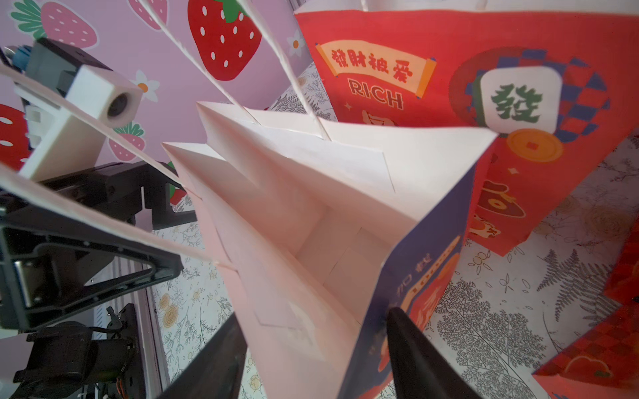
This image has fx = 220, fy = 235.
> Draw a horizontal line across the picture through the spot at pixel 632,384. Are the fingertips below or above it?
The fingertips appear above the spot at pixel 632,384 in the picture.
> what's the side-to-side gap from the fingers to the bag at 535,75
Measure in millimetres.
About 105mm right, I think.
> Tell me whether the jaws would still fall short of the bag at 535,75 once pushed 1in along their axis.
yes
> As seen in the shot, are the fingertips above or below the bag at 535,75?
The fingertips appear below the bag at 535,75 in the shot.
